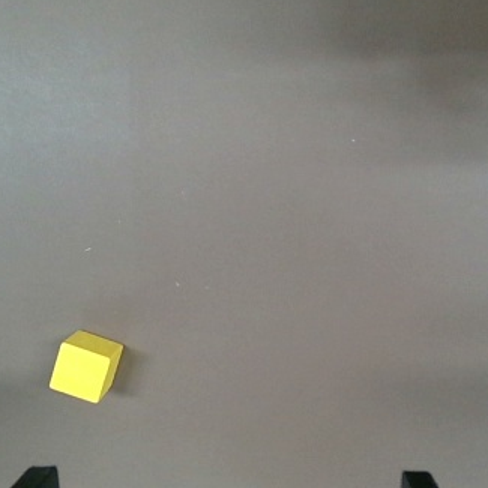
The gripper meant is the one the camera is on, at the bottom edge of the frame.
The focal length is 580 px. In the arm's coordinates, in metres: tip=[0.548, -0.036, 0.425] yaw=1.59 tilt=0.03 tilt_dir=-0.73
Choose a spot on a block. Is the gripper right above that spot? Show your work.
Block: at (87, 358)
Going straight down, the gripper lands at: (268, 274)
Error right in the picture ≈ -0.172 m
Error up in the picture ≈ -0.073 m
Picture right, in the arm's axes = (cos(yaw), sin(yaw)) = (cos(1.59), sin(1.59)) = (-0.019, 1.000)
Picture up, in the arm's axes = (-sin(yaw), cos(yaw)) = (-1.000, -0.019)
Move = error right · picture right + error up · picture up = -0.172 · (-0.019, 1.000) + (-0.073) · (-1.000, -0.019) = (0.076, -0.171) m
Goal = tip + move = (0.548, -0.036) + (0.076, -0.171) = (0.624, -0.207) m
Length of the move = √(0.076² + (-0.171)²) = 0.187 m
Lined up (within 0.02 m)? 0.187 ≥ 0.02, so no
